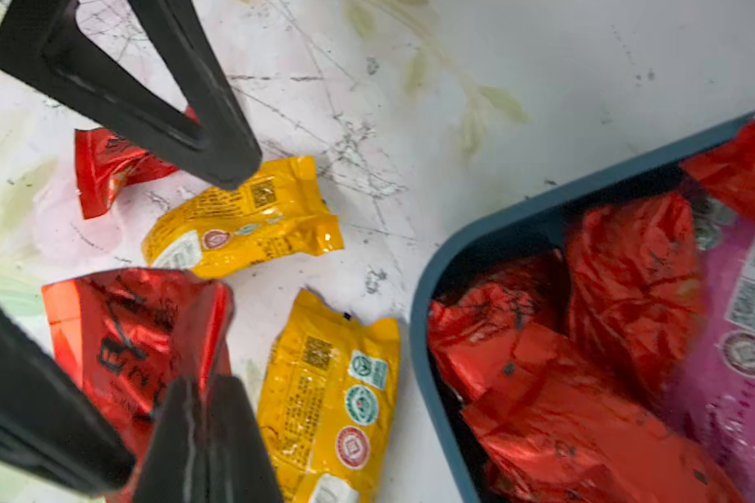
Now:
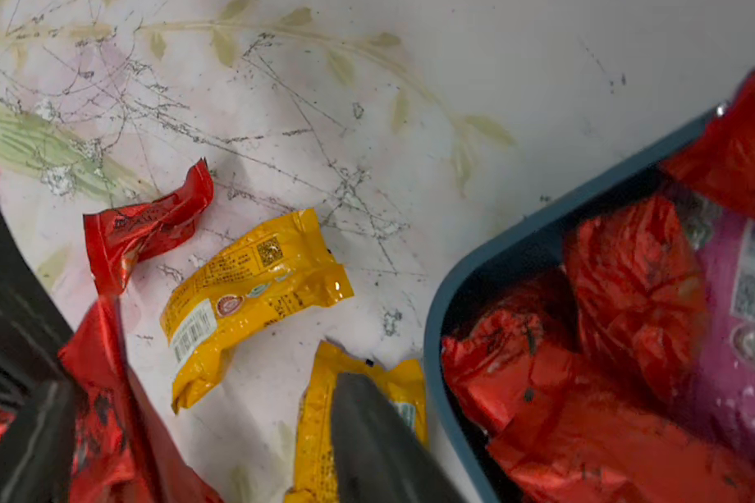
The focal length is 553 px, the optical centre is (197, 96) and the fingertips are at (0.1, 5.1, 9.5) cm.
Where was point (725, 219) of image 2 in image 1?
[735, 226]
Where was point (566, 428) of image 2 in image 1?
[545, 405]
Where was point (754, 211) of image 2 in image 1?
out of view
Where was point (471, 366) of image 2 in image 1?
[454, 333]
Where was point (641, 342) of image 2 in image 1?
[634, 333]
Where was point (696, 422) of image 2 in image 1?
[672, 418]
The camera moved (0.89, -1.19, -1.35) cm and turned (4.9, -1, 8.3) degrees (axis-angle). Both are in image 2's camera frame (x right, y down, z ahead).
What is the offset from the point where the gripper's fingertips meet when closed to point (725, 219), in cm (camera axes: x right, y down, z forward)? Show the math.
Match in image 1: (735, 226)
Lens distortion: small
Without the rotation = (735, 226) rotated by (-4.9, 1, -8.3) degrees = (781, 196)
Disparity in x = 781 − 725 = 56 px
Pixels from centre = 781 − 197 = 584 px
Depth = (focal length × move right − pixels from centre × move ahead) / disparity = (553 × 0.89 − 584 × (-1.35)) / 56 = (492.17 − (-788.4)) / 56 = 1280.57 / 56 = 22.9 cm
Right of the camera ≈ 21.9 cm
Down from the camera ≈ 4.8 cm
From the fingertips = (right, down, depth) − fingertips = (21.9, 4.8, 22.9) − (0.1, 5.1, 9.5) = (21.8, -0.3, 13.4) cm
Between the fingers? no
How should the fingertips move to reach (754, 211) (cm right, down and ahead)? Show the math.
Match in image 1: out of view, so can't triangulate
Depth by eye ≈ 21.3 cm
Right of the camera ≈ 21.6 cm
Down from the camera ≈ 4.2 cm
From the fingertips = (right, down, depth) − fingertips = (21.6, 4.2, 21.3) − (0.1, 5.1, 9.5) = (21.5, -0.9, 11.8) cm
Between the fingers? no
